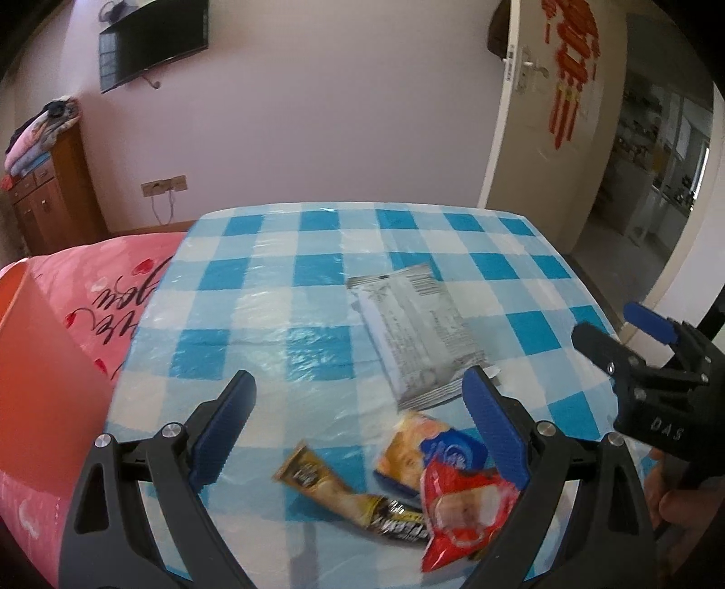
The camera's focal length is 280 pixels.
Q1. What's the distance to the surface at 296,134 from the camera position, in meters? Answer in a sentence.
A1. The depth of the surface at 296,134 is 1.172 meters.

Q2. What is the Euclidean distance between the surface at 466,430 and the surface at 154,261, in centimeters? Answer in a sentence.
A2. The surface at 466,430 and the surface at 154,261 sit about 62.7 centimeters from each other.

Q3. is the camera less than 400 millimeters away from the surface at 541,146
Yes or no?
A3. No

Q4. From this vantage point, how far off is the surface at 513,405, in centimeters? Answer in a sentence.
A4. From the lens, the surface at 513,405 is about 7.9 centimeters away.

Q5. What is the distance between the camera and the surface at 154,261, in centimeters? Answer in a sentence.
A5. From the lens, the surface at 154,261 is about 48.1 centimeters away.

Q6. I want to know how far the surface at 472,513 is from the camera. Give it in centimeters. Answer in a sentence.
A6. Along the camera's viewing axis, the surface at 472,513 is 11.3 centimeters out.

